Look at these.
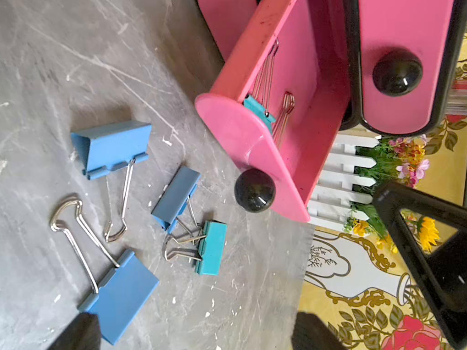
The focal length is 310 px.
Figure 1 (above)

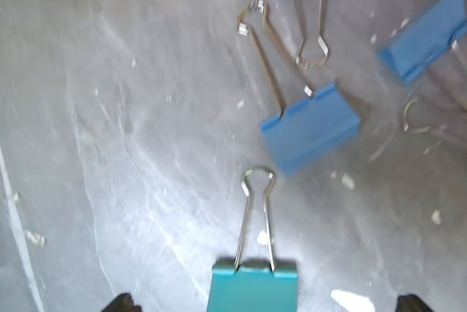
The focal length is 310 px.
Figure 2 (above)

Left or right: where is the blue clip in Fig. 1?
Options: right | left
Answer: left
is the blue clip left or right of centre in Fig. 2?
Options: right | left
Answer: right
